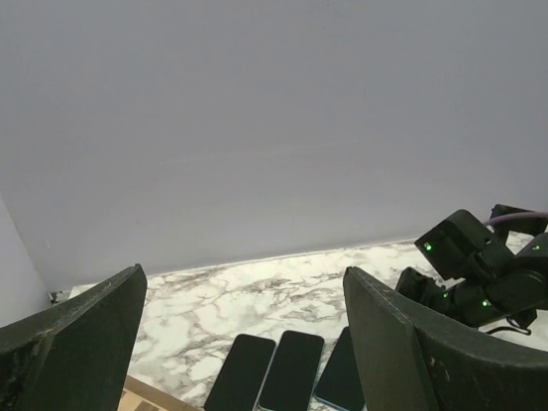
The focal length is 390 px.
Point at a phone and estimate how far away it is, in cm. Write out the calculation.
Location: (287, 391)
Edge pixels: (271, 369), (314, 379)
Apparent span = √((314 − 271)² + (379 − 369)²) = 44 px
True span ≈ 6.6 cm
Depth = focal length × true span ÷ apparent span = 390 × 6.6 ÷ 44 = 58.5 cm
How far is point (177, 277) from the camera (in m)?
0.80
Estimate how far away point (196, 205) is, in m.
0.75
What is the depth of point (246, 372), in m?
0.58
